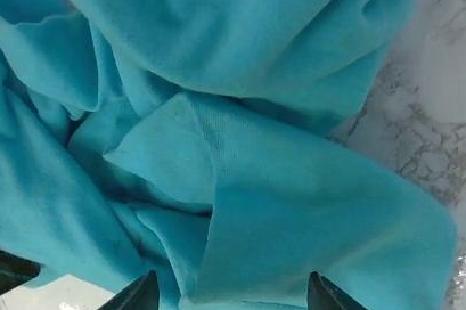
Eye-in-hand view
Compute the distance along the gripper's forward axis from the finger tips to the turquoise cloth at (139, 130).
4.2 centimetres

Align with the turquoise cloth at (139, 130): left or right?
left

